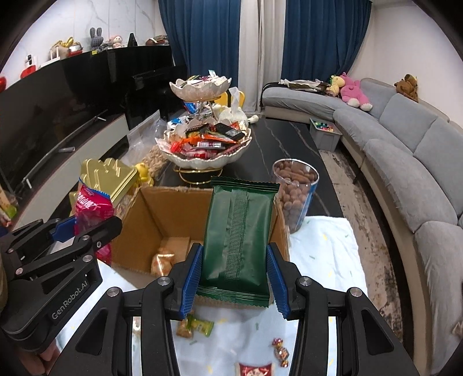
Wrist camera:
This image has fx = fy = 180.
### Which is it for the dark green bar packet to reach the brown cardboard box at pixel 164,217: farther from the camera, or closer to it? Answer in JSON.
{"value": "farther"}

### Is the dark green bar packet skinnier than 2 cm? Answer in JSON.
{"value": false}

